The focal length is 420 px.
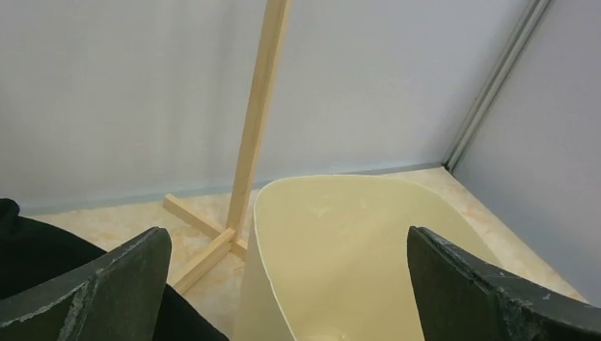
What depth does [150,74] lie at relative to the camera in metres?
0.601

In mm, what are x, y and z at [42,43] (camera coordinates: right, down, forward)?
(-324, -158, 514)

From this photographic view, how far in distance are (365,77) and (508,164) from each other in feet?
1.336

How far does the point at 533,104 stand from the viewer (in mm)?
882

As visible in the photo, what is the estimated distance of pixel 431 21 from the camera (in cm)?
78.1

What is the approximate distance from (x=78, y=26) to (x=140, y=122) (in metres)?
0.160

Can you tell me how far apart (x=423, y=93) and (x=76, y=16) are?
2.153ft

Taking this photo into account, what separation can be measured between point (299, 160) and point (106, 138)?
364 mm

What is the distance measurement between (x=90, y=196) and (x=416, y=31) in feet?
2.098

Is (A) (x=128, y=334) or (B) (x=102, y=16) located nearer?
(A) (x=128, y=334)

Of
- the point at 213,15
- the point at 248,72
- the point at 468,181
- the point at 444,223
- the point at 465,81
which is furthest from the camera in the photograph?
the point at 468,181

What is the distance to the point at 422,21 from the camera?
77.2cm

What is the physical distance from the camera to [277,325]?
0.878 ft

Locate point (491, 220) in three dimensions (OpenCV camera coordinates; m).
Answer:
(0.404, 0.107, 0.888)

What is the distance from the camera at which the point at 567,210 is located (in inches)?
32.90

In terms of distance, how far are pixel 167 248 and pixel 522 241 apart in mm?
878

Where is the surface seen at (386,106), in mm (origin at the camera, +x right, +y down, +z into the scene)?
(174, -129, 861)

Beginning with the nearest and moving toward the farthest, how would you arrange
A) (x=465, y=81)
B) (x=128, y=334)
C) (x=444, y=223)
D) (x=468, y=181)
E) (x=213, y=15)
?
(x=128, y=334), (x=444, y=223), (x=213, y=15), (x=465, y=81), (x=468, y=181)

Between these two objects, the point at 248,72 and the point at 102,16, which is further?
the point at 248,72

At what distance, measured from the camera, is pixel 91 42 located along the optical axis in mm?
539

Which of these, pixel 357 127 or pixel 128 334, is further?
pixel 357 127

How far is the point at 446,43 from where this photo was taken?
83.3cm

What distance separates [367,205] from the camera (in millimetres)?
438
